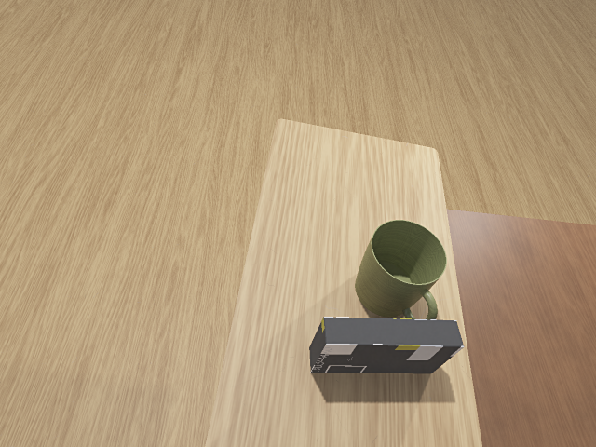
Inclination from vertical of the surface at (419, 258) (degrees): 3°
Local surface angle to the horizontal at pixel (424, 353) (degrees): 90°
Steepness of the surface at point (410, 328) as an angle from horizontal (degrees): 0°
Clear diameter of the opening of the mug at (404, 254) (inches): 3.5 inches
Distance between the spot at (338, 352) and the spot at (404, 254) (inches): 7.3 inches
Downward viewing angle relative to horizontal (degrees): 51°
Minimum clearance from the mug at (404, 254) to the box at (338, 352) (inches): 0.3 inches
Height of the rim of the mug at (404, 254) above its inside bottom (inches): 3.5 inches
